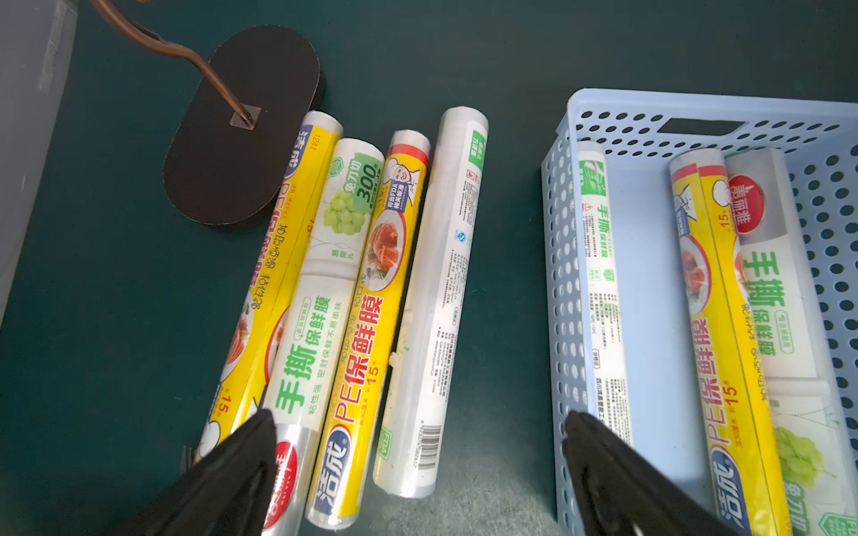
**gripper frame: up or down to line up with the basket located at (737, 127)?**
up

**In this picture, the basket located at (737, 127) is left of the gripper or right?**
right

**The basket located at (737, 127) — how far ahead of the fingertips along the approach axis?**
226 millimetres

